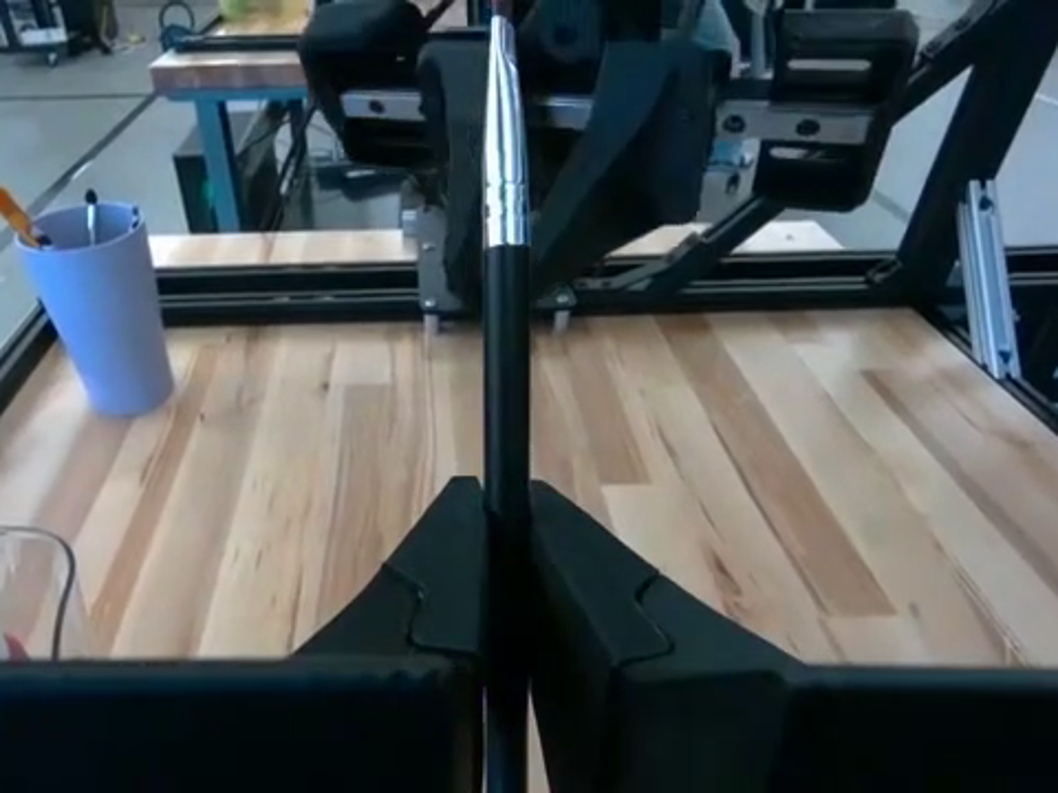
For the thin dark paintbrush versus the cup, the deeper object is the cup.
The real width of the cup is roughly 67mm.
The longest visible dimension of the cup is 143mm.
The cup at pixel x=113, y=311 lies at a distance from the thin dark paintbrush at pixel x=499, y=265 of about 422mm.
